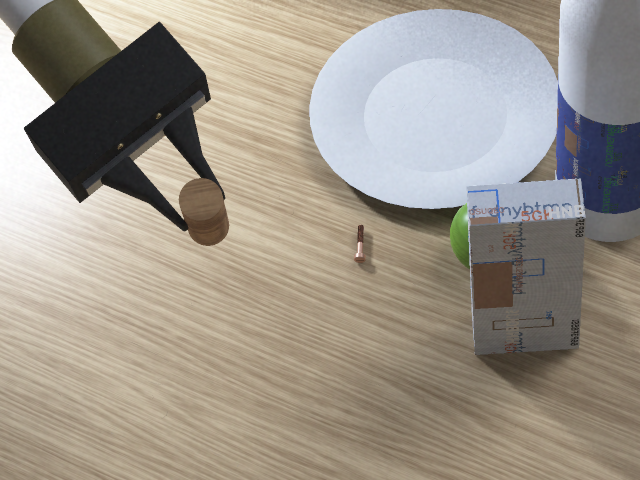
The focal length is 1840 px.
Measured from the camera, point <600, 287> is 4.8 feet away.
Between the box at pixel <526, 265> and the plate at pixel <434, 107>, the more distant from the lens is the plate.
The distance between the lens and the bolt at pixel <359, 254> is 4.9 feet.
